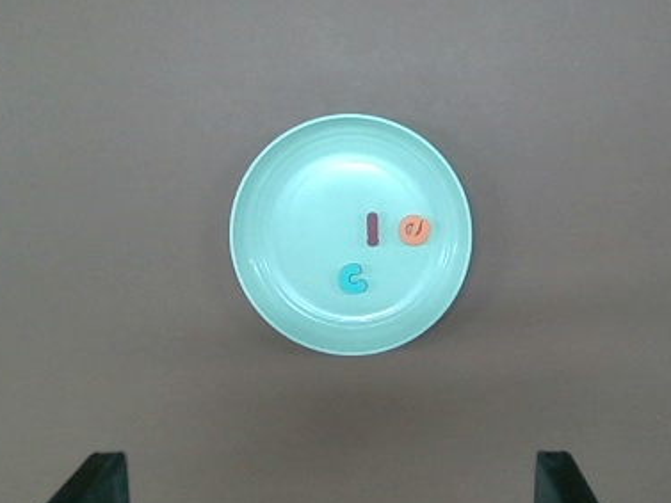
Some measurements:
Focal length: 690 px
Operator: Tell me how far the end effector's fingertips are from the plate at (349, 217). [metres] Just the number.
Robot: 0.416
